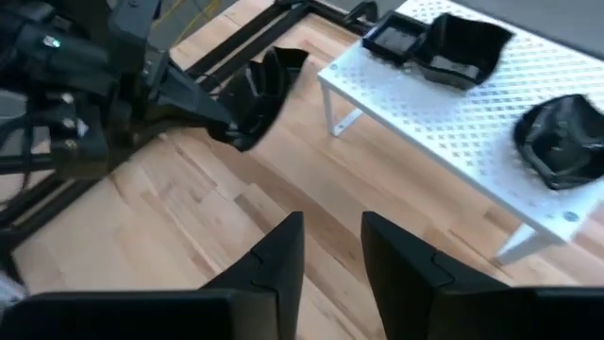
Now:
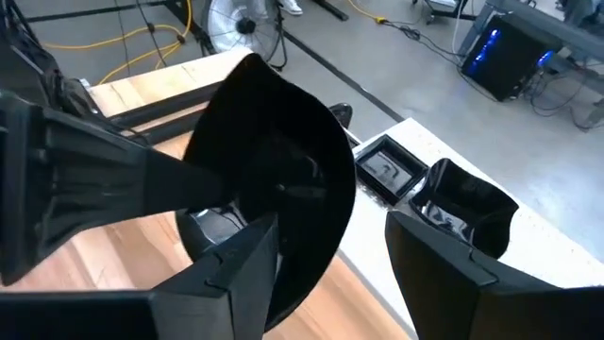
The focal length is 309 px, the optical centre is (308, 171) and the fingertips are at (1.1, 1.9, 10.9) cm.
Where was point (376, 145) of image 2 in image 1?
[383, 23]
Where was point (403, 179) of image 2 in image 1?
[409, 42]
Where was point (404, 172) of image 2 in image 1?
[409, 36]
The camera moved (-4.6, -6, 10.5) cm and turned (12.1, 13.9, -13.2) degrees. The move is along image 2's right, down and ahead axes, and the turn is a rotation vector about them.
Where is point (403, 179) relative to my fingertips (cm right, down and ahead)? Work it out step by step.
Same point in image 1: (409, 42)
Lens distortion: small
Corrected for the turn = (409, 42) rotated by (-12.1, -13.9, 13.2) degrees = (344, 133)
Shift in x = 344 - 403 = -59 px
Pixels from centre = 344 - 308 = 36 px
Depth = (focal length * move right - pixels from centre * move ahead) / shift = (309 * (-4.6) - 36 * 10.5) / (-59) = (-1421.4 - 378) / (-59) = -1799.4 / (-59) = 30.5 cm
Right of the camera = (x - centre x) * depth / focal length = (403 - 308) * 30.5 / 309 = 9.4 cm
Down from the camera = (y - centre y) * depth / focal length = (179 - 171) * 30.5 / 309 = 0.8 cm
From the fingertips = (right, down, depth) - fingertips = (9.4, 0.8, 30.5) - (1.1, 1.9, 10.9) = (8.3, -1.1, 19.6) cm
Is that point where the fingertips would close? no
